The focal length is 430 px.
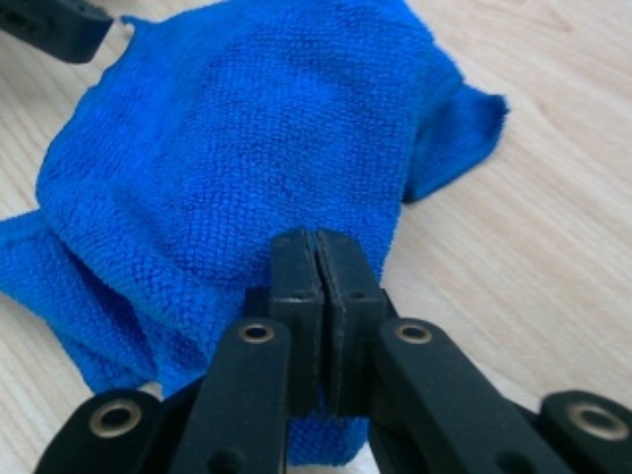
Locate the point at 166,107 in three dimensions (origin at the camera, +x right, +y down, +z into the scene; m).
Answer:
(-0.046, -0.040, 0.129)

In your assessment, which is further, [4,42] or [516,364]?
[4,42]

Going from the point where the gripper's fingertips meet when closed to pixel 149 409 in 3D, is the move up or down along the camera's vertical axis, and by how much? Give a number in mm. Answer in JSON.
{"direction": "down", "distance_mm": 17}

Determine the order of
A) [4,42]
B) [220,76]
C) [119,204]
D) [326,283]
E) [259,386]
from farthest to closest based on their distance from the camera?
[4,42], [220,76], [119,204], [326,283], [259,386]

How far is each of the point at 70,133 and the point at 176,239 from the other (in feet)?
0.211

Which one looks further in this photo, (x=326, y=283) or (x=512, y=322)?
(x=512, y=322)

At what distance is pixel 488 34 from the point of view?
0.656 ft

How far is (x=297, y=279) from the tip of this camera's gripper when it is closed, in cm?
3.3

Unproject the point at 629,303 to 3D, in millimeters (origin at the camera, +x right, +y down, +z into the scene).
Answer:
(97, 21, 144)

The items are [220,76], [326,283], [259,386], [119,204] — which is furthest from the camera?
[220,76]

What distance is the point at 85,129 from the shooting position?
0.417 ft

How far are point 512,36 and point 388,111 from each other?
11.5 centimetres

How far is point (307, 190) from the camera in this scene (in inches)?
4.10

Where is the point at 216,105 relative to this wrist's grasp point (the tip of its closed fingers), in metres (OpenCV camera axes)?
(-0.028, -0.046, 0.014)

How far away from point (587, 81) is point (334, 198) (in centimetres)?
14.7

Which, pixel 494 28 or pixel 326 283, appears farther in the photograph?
pixel 494 28

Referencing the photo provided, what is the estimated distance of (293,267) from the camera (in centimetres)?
8.4

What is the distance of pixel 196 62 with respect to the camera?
0.134 meters

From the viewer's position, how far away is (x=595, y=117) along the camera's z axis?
0.180 m

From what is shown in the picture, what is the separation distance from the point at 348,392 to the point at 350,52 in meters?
0.095

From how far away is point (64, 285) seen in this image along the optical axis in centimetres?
11.3

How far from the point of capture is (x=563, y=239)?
6.01 inches

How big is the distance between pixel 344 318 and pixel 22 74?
0.183 m

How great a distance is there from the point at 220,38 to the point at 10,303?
10.8 cm

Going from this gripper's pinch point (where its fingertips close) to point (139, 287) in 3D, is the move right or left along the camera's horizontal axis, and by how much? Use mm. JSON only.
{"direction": "left", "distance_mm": 36}

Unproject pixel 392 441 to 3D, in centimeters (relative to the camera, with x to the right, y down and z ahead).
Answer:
(1.2, 3.2, 6.8)

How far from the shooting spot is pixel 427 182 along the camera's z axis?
15.6cm
